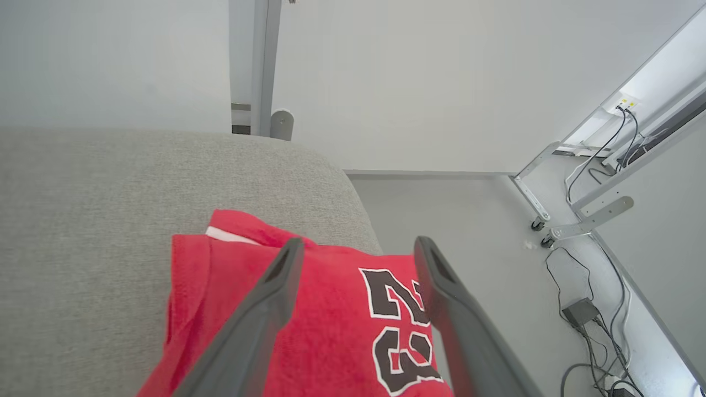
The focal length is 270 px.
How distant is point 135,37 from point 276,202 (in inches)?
11.10

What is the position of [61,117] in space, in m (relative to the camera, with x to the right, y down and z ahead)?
(-0.401, -0.105, 0.354)

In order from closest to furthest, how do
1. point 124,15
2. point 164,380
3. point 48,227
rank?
point 164,380 < point 48,227 < point 124,15

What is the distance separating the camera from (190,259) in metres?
0.175

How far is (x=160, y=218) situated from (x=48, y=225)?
0.248 ft

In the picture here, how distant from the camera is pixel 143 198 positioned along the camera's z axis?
0.241m

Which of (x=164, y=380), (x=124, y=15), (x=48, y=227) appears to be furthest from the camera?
(x=124, y=15)

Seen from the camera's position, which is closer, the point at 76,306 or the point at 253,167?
the point at 76,306

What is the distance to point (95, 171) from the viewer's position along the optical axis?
0.242m

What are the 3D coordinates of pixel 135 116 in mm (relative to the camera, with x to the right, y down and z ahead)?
(-327, -118, 400)

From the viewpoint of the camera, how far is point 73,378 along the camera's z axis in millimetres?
150

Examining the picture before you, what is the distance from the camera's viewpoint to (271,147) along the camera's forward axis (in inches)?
13.95

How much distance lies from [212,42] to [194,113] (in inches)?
4.70

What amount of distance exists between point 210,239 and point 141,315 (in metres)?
0.070

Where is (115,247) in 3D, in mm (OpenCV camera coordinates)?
(-185, 42, 205)

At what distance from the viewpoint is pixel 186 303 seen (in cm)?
15.8

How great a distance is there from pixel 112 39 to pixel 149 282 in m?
0.318

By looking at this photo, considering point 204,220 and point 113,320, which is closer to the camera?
point 113,320

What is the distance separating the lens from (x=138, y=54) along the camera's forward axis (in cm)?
34.4

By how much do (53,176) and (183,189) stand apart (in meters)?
0.104

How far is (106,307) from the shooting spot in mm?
179

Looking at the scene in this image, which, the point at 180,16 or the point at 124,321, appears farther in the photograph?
the point at 180,16

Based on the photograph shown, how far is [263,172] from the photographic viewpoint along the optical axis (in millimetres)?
321
